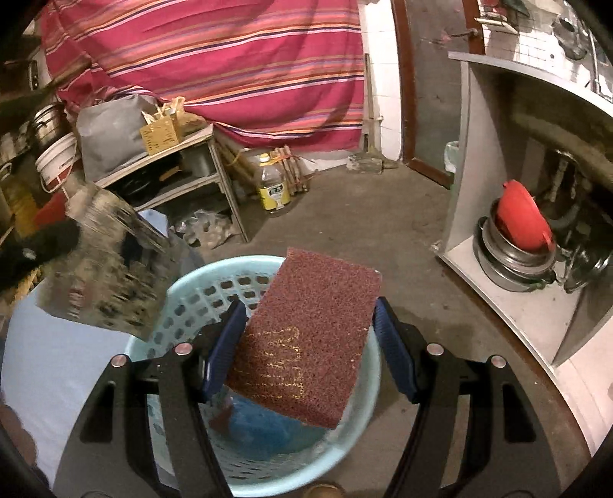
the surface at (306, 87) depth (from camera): 1.145 m
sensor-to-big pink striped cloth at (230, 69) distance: 0.937 m
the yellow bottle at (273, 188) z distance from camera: 1.173 m
